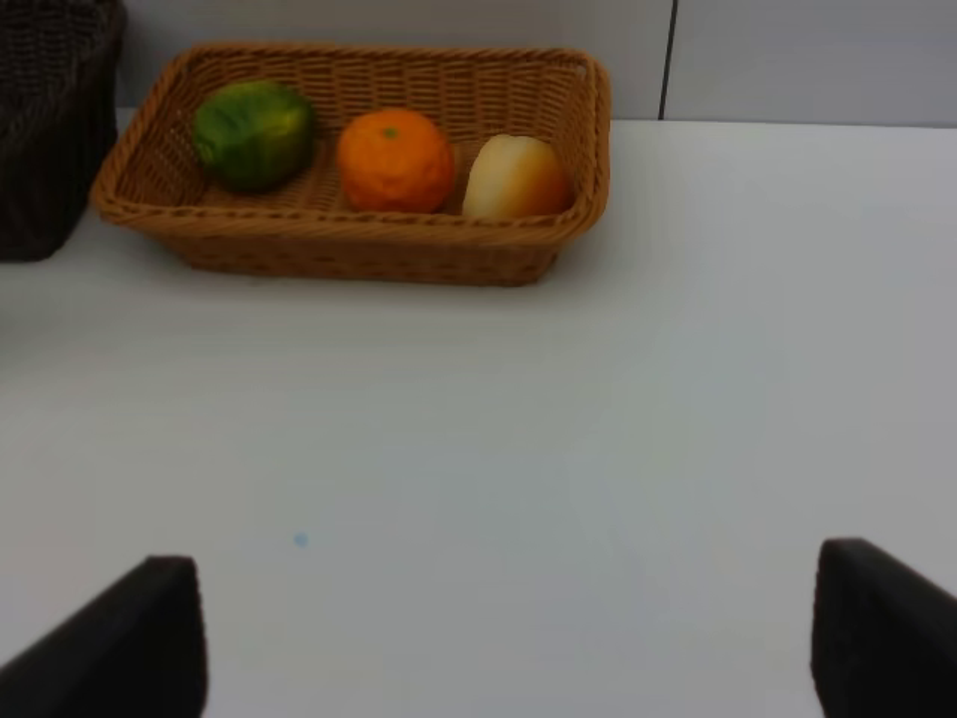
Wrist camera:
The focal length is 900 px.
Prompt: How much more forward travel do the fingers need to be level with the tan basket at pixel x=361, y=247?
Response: 40.5cm.

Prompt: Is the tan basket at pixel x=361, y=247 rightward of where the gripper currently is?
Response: Nope.

